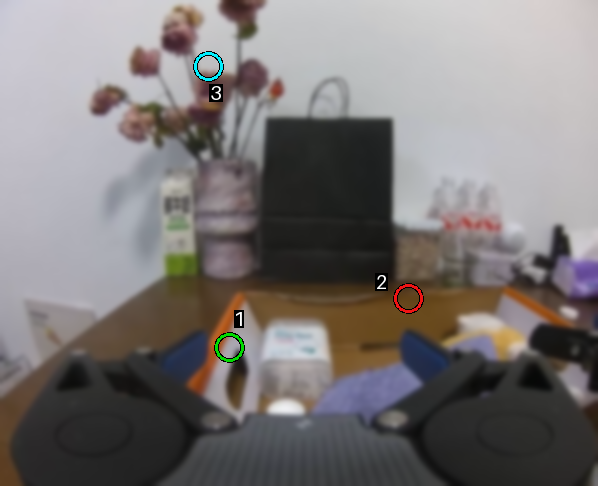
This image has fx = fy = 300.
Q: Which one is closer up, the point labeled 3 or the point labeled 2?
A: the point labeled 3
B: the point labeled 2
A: B
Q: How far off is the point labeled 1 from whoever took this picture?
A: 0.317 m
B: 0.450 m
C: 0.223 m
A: C
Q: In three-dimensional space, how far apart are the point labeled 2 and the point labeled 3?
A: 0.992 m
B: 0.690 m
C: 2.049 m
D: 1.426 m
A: B
